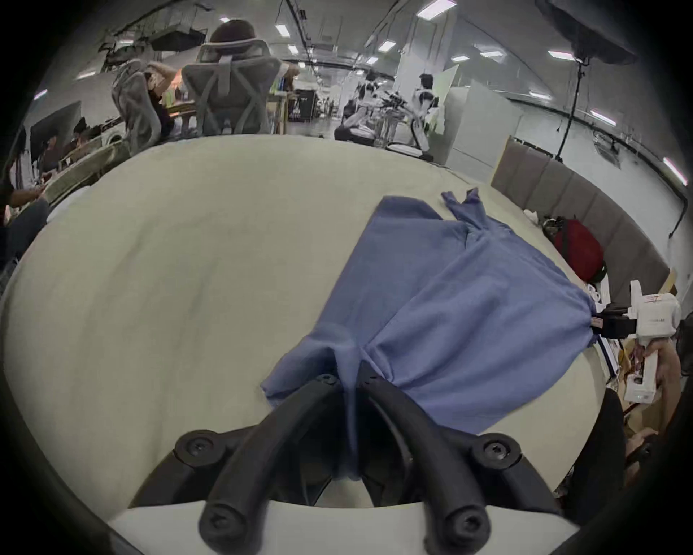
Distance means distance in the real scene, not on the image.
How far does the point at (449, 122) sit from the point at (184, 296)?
385.9 centimeters
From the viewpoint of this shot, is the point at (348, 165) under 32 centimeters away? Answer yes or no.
No
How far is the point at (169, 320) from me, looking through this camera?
12.0 centimeters
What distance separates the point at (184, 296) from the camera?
13.7 centimeters
